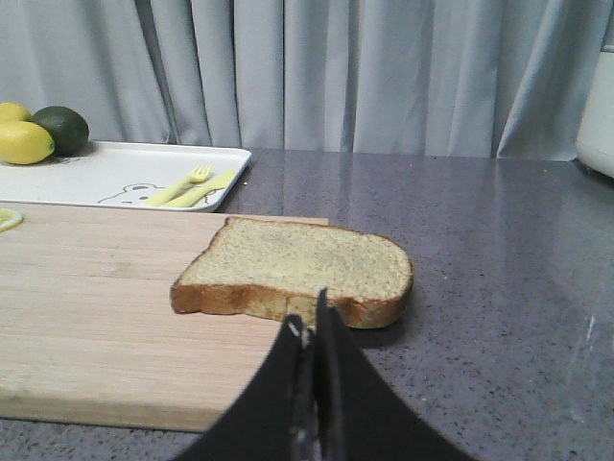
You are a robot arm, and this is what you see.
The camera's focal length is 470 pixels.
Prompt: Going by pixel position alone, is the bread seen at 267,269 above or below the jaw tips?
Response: Above

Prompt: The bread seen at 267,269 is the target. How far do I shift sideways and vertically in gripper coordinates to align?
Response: Left 28 mm, down 63 mm

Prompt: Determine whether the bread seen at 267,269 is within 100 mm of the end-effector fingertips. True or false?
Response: False

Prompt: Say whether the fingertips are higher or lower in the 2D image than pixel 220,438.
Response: Higher

